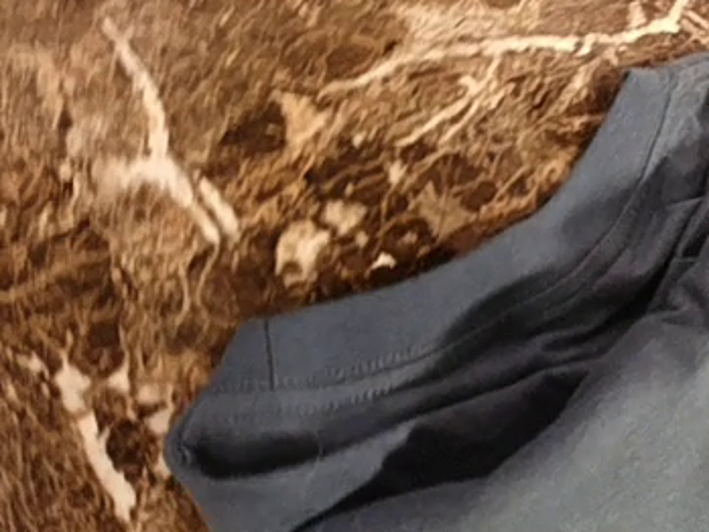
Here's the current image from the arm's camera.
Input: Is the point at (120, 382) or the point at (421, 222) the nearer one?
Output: The point at (120, 382).
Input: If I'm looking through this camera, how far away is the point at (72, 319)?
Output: 15.8 cm.
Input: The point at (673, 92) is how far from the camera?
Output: 21.6 cm.
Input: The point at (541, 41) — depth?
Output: 21.5 cm.
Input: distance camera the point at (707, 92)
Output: 22.6 cm.
